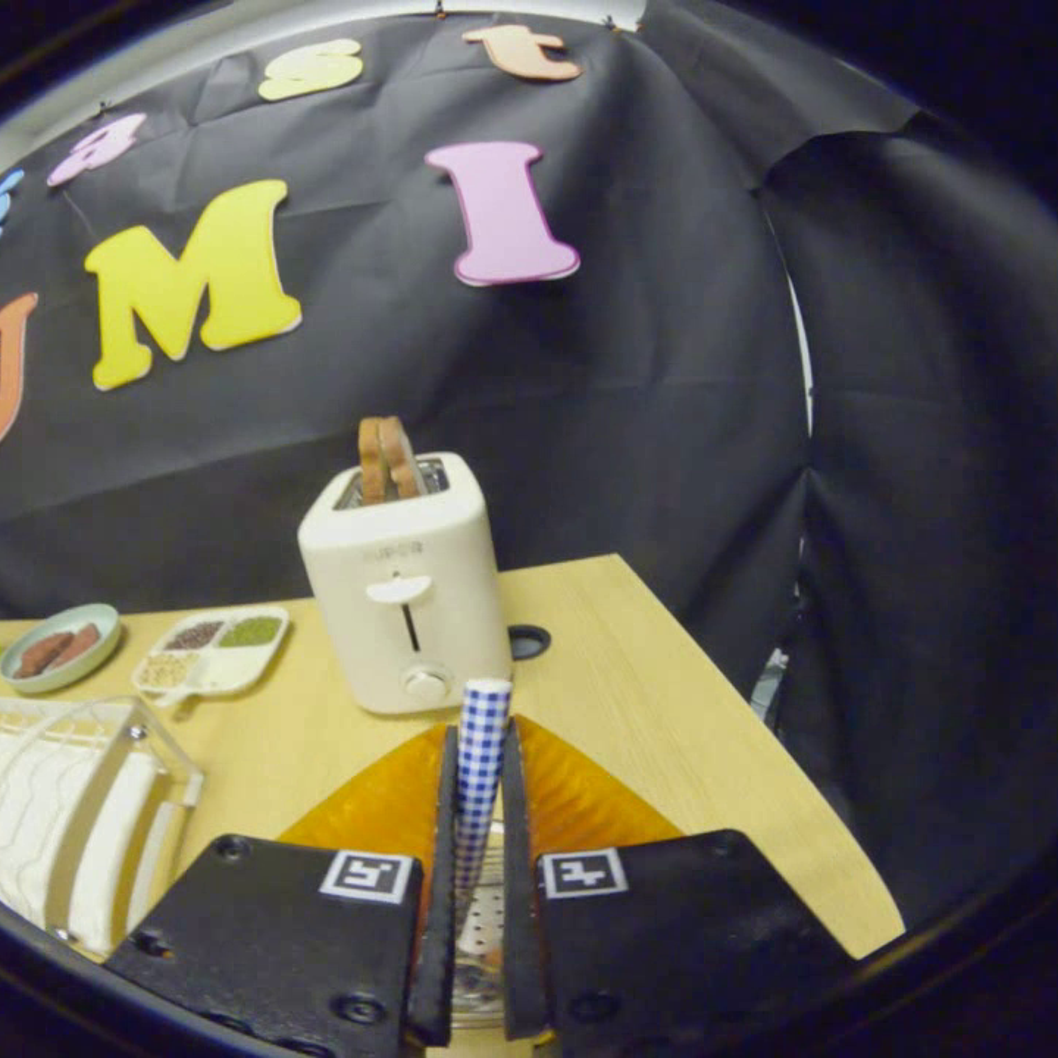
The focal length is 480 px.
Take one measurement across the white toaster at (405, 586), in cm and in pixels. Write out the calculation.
Physical span ≈ 11.5 cm
Edge pixels: (318, 603), (495, 569)
Span in pixels = √((495 - 318)² + (603 - 569)²) = 180 px
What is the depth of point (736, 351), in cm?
54.9
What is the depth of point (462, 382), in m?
0.560
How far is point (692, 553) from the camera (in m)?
0.655
